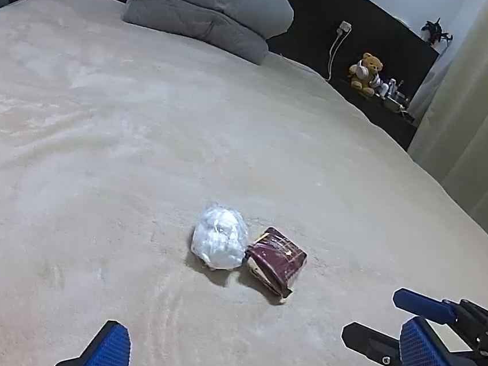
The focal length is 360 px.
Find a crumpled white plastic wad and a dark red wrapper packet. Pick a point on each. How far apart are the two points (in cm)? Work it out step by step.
Crumpled white plastic wad: pixel (219, 237), depth ≈ 29.8 cm
Dark red wrapper packet: pixel (275, 262), depth ≈ 32.2 cm
Offset in the image plane ≈ 5.3 cm
Depth offset = 32.2 − 29.8 = 2.4 cm
Straight-line distance = √(offset in the image plane² + depth offset²) = √(5.3² + 2.4²) = 5.8 cm
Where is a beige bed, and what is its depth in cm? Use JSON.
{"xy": [38, 202], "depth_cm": 25.4}
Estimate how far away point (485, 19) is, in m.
1.584
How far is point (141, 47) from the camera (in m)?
0.810
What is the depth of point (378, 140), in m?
1.113
